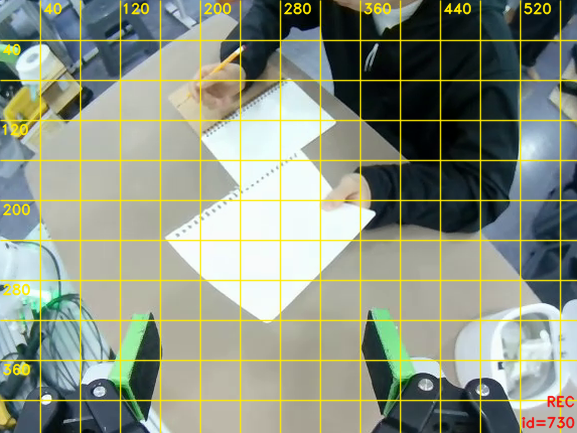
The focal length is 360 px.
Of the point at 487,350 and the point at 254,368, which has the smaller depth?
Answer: the point at 487,350
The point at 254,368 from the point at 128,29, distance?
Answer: 233.3 centimeters
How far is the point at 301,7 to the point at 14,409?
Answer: 112.5 centimeters
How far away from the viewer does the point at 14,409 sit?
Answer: 61.5 centimeters
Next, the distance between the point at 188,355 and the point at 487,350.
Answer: 43.0 centimeters
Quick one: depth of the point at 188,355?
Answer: 52.8 centimeters
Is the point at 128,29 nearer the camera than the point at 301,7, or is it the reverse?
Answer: the point at 301,7
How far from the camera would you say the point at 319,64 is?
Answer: 178.6 centimeters
